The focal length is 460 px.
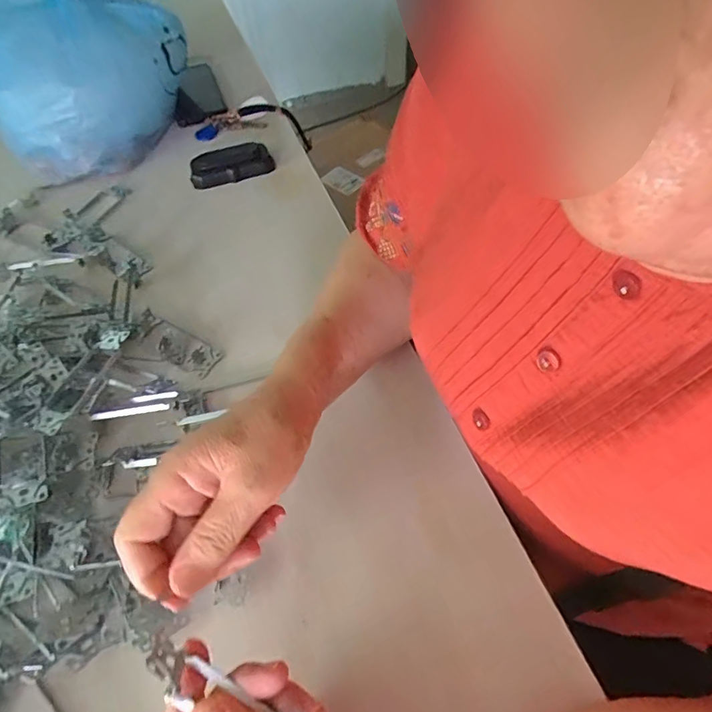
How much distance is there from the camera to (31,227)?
0.57 metres

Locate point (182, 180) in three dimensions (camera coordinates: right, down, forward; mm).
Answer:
(-226, -229, 599)

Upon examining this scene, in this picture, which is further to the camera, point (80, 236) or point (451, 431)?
point (80, 236)

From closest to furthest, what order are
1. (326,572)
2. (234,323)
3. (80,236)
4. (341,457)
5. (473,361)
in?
1. (473,361)
2. (326,572)
3. (341,457)
4. (234,323)
5. (80,236)

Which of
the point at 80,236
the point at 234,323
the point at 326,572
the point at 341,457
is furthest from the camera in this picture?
the point at 80,236

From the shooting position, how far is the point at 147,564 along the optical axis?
0.25 metres

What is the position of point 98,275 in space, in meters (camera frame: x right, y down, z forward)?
(-0.294, -0.092, 0.526)

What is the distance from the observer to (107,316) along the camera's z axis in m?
0.47

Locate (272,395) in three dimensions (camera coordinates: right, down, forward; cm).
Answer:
(-5.3, 2.5, 29.2)

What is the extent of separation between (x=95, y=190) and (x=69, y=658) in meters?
0.55

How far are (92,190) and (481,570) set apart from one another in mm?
643

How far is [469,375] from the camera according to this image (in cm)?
29.1

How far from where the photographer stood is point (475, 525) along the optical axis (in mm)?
358

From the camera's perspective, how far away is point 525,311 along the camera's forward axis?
0.843 feet

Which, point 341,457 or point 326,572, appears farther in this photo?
point 341,457

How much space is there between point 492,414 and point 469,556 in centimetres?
12.9

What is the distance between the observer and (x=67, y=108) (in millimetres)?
572

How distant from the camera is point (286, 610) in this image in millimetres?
326

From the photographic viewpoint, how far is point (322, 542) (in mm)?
352

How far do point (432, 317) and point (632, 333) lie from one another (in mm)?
116

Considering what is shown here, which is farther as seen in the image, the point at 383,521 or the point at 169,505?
the point at 383,521

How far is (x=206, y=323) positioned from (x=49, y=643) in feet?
0.96

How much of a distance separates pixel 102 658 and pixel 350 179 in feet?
3.58
